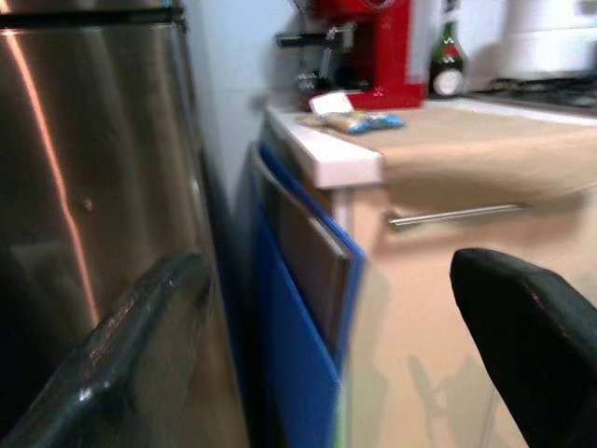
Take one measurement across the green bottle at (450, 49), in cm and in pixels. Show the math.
Physical size ≈ 6.7 cm
Opposite edges: (434, 48), (463, 51)
Apparent size = √((463 − 434)² + (51 − 48)²) = 29 px
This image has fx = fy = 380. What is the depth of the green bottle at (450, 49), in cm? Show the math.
Depth = focal length × physical size / apparent size = 380 × 6.7 / 29 = 87.8 cm
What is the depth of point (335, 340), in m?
0.406
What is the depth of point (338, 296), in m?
0.393
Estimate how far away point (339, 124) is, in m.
0.553
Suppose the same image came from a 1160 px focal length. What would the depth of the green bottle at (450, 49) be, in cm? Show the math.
Depth = focal length × physical size / apparent size = 1160 × 6.7 / 29 = 268.0 cm
